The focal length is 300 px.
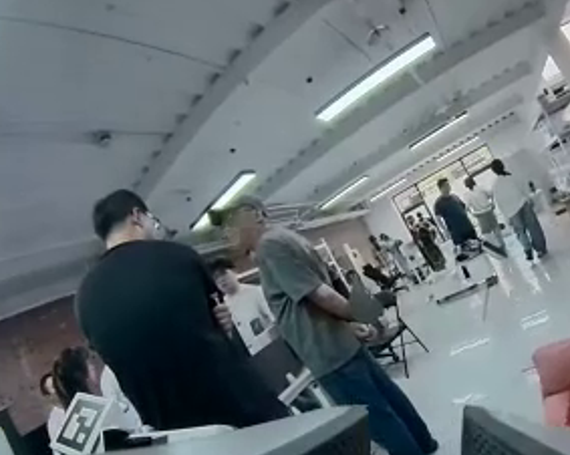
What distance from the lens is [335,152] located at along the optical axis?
4377mm

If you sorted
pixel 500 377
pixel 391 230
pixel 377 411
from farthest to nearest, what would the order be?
1. pixel 391 230
2. pixel 500 377
3. pixel 377 411

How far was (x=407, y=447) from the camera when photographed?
3.516 ft

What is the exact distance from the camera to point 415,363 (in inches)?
102.05

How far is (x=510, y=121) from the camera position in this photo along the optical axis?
146.56 inches

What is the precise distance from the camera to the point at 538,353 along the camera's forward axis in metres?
0.695

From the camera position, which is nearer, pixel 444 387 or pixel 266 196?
pixel 444 387

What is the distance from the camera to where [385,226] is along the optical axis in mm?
4668

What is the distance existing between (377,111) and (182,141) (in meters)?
2.303

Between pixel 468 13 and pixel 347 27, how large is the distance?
132.9 centimetres

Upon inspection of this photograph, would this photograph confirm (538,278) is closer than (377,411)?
No

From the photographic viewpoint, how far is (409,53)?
6.996 ft

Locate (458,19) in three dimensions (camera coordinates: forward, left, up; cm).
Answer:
(238.8, -150.3, 217.0)

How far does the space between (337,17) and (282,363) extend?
2.447m

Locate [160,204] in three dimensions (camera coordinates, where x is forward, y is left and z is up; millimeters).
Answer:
(3876, 1507, 281)

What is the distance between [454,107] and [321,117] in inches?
104.58

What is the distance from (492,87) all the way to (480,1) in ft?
6.486

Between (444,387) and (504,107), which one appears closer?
(444,387)

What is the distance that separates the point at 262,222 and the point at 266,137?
7.806 ft

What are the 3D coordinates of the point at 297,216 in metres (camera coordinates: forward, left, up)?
(4.942, -0.183, 0.176)

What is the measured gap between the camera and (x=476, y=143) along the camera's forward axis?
401.1 centimetres

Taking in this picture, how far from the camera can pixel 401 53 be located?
83.68 inches

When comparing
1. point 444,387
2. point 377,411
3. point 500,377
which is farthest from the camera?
point 444,387
